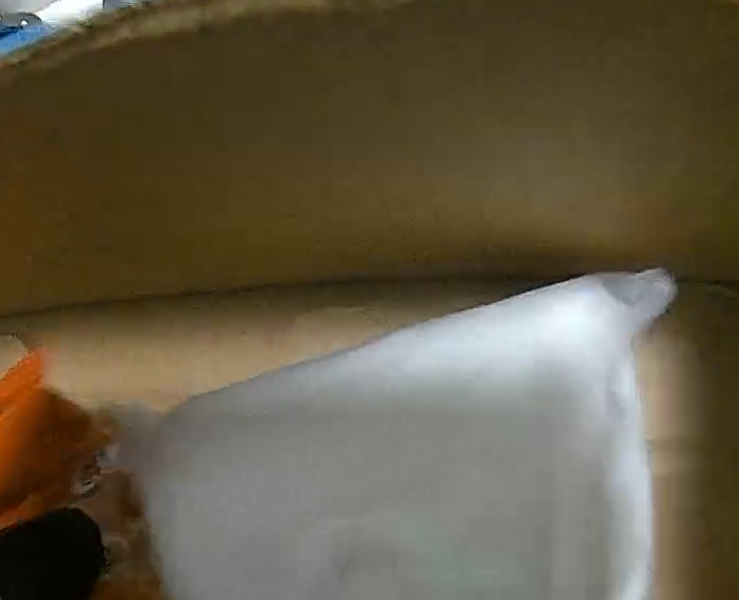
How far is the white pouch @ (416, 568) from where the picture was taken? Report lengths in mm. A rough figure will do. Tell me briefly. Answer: About 83 mm from the camera.
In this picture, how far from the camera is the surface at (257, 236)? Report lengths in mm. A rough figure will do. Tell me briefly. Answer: About 109 mm from the camera.
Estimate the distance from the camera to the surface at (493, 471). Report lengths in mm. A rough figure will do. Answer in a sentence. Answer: It's roughly 84 mm from the lens.
